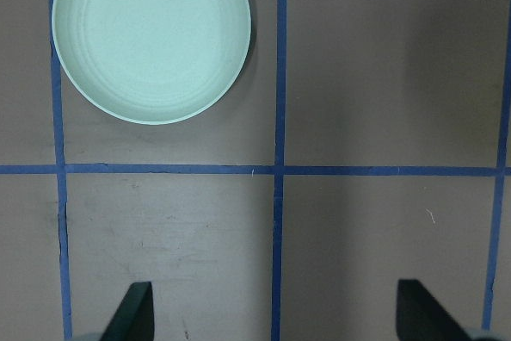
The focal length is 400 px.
From the fingertips, the distance to the green plate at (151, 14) comes to 0.343 m.
